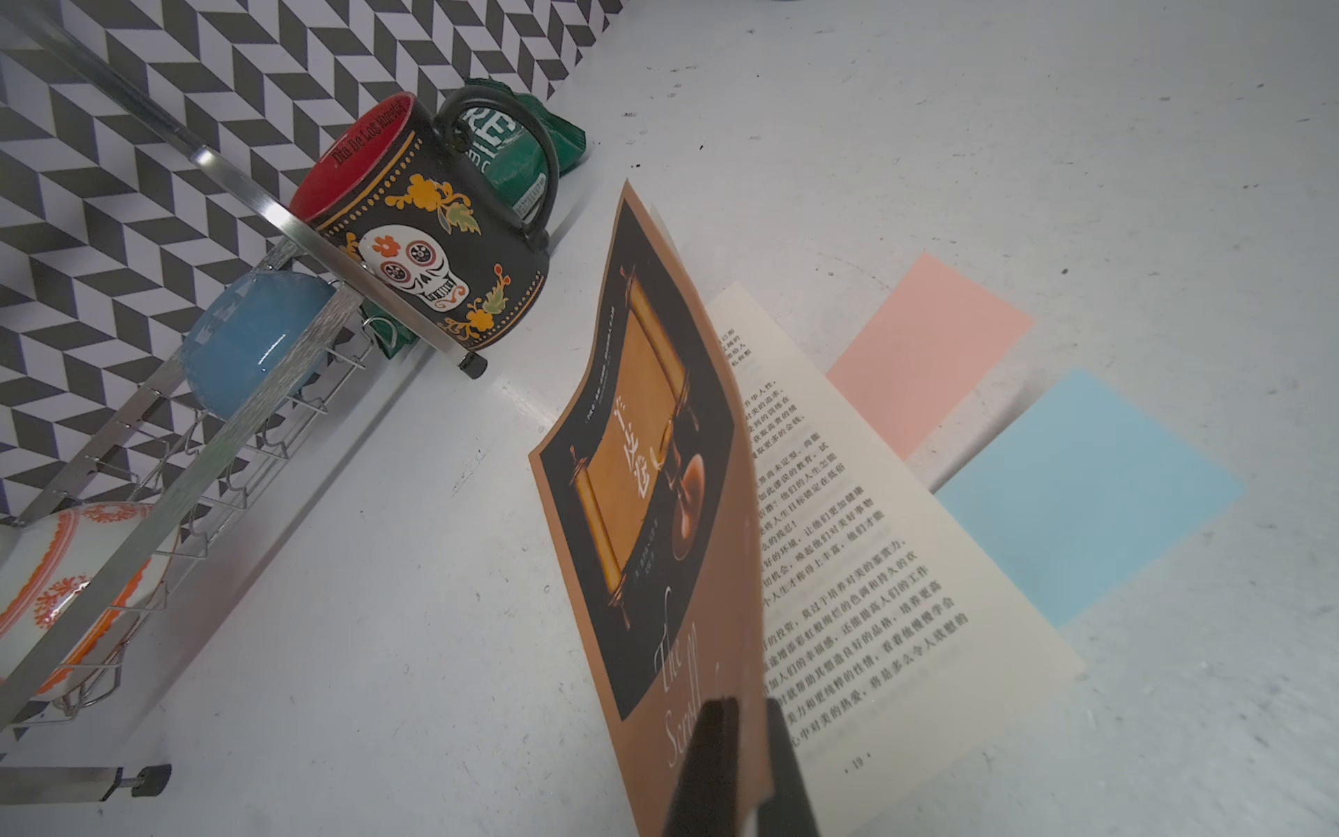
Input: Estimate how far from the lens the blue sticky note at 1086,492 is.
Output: 152 millimetres
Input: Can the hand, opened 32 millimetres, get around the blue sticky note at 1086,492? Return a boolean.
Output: False
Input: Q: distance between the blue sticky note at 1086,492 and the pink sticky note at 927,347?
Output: 74 millimetres
